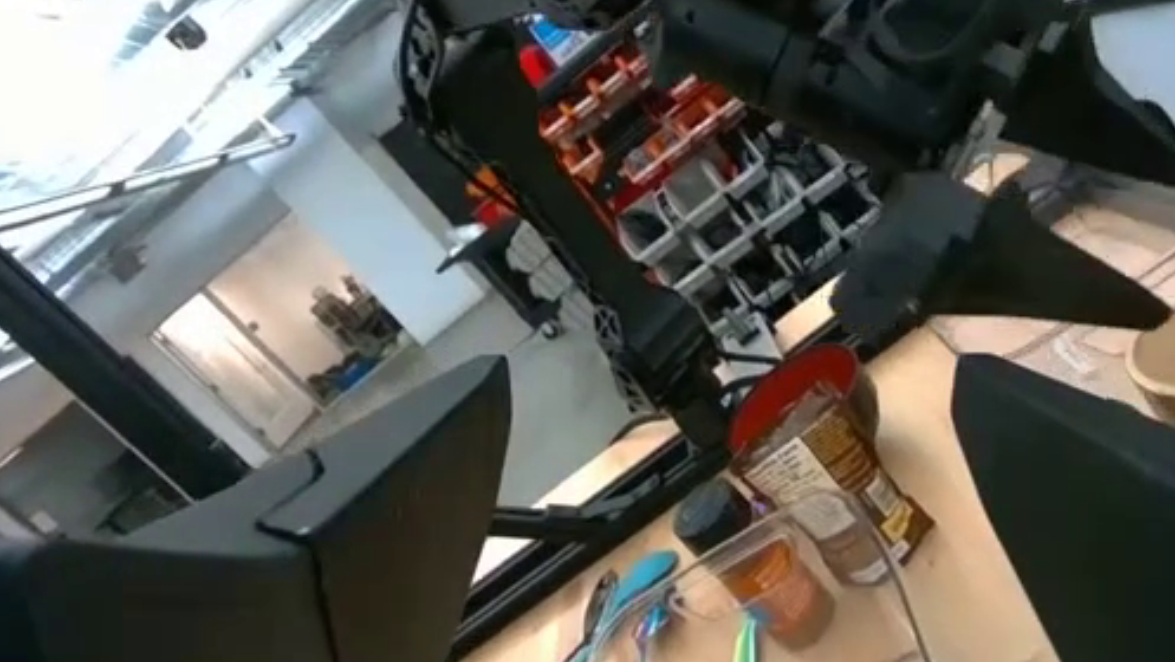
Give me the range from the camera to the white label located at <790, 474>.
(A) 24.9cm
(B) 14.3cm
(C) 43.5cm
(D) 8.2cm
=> C
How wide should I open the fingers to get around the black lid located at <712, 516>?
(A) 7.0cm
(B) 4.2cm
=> B
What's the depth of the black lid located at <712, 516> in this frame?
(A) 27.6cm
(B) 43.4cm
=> B
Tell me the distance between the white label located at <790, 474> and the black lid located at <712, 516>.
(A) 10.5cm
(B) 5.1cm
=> B
